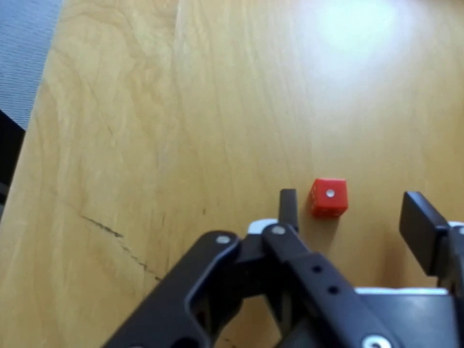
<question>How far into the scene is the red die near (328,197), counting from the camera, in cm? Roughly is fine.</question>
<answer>16</answer>
